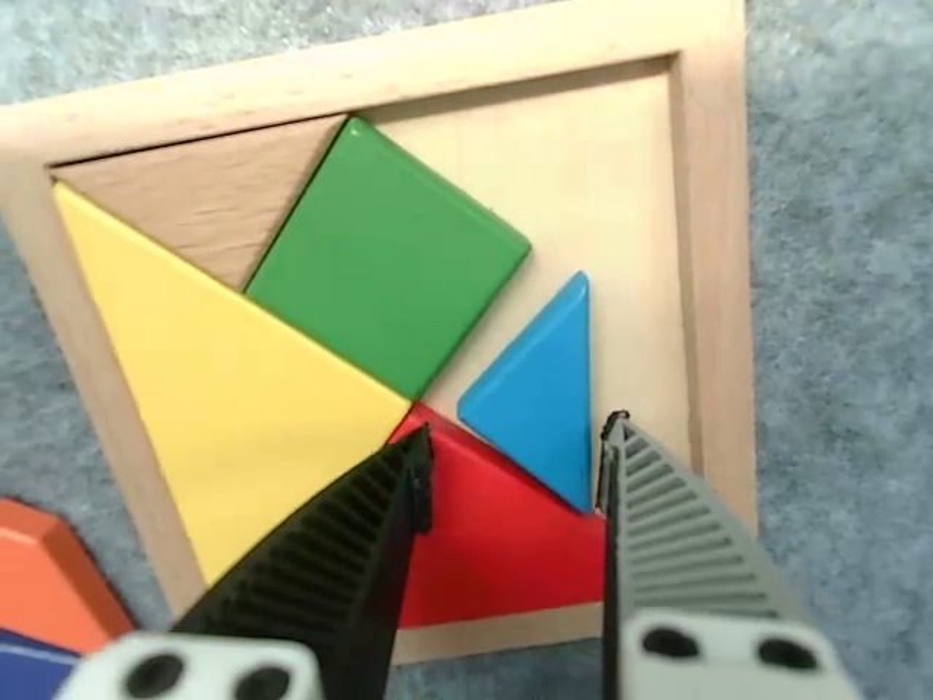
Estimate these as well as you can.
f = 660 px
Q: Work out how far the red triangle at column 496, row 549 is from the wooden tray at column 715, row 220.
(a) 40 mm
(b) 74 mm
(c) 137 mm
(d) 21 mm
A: (b)
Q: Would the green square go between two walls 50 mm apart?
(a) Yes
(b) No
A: (a)
